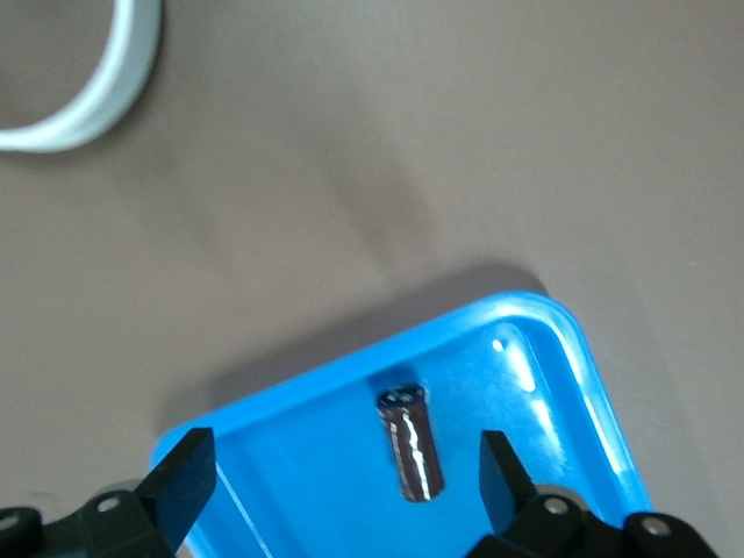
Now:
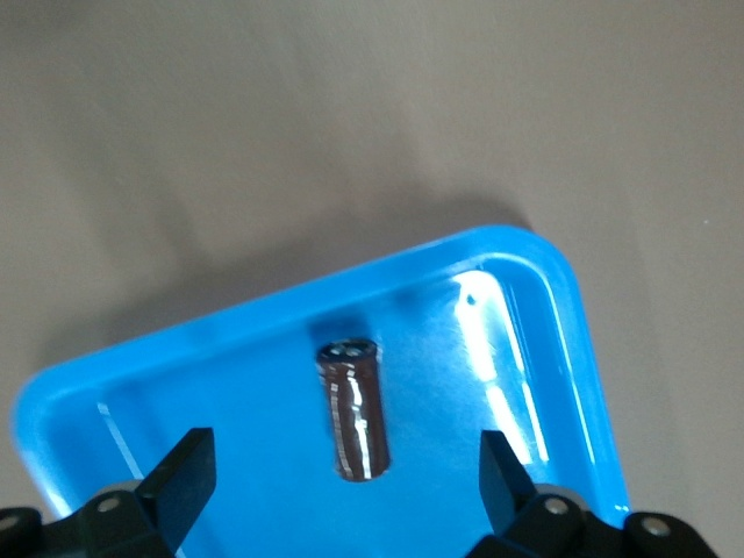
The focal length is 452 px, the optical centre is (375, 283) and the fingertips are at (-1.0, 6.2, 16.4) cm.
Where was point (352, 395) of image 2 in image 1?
[408, 433]
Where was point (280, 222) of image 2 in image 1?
[338, 300]
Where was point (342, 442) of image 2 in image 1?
[403, 470]
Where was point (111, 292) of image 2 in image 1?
[211, 363]
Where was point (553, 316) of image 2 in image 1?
[565, 355]
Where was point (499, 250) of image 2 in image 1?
[514, 308]
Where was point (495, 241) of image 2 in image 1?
[511, 302]
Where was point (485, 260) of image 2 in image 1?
[505, 316]
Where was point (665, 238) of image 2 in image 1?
[658, 280]
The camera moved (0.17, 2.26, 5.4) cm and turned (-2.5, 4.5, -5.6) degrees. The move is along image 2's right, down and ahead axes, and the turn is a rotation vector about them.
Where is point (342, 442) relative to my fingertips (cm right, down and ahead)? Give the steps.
In image 1: (403, 470)
Lens distortion: small
Without the rotation = (403, 470) rotated by (2.5, -4.5, 5.6) degrees = (350, 447)
Disparity in x = 350 - 342 = 8 px, too small to triangulate
Estimated depth ≈ 20.8 cm
Right of the camera = (x - centre x) * depth / focal length = (342 - 375) * 20.8 / 452 = -1.5 cm
Down from the camera = (y - centre y) * depth / focal length = (442 - 283) * 20.8 / 452 = 7.3 cm
Offset = (right, down, depth) - fingertips = (-1.5, 7.3, 20.8) - (-1.0, 6.2, 16.4) = (-0.5, 1.1, 4.4) cm
If I closed now, would that point be between the fingertips? no
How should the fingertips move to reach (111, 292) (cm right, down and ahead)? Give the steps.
In image 1: (211, 363)
Lens distortion: small
Without the rotation = (211, 363) rotated by (2.5, -4.5, 5.6) degrees = (164, 327)
Disparity in x = 164 - 111 = 53 px
Pixels from centre = 164 - 375 = -211 px
Depth = (focal length * move right - pixels from centre * move ahead) / disparity = (452 * 0.17 - (-211) * 5.4) / 53 = (76.84 - (-1139.4)) / 53 = 1216.24 / 53 = 22.9 cm
Right of the camera ≈ -13.5 cm
Down from the camera ≈ 0.4 cm
Offset = (right, down, depth) - fingertips = (-13.5, 0.4, 22.9) - (-1.0, 6.2, 16.4) = (-12.5, -5.8, 6.5) cm
If I closed now, would that point be between the fingertips? no
